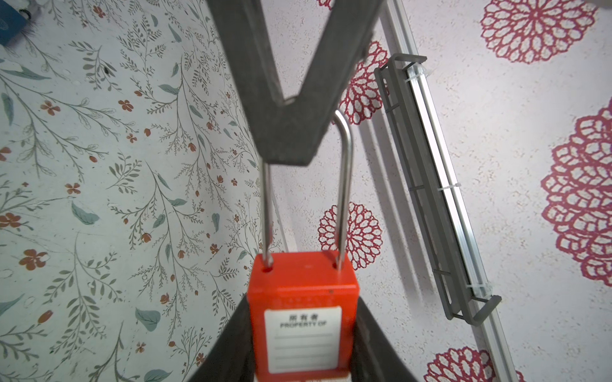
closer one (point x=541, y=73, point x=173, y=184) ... Point x=173, y=184
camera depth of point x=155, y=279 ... 272 mm
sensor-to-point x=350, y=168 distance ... 68 mm
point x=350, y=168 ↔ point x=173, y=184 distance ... 340 mm
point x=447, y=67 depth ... 474 mm
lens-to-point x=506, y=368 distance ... 431 mm
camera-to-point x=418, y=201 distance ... 418 mm
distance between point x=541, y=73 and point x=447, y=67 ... 161 mm
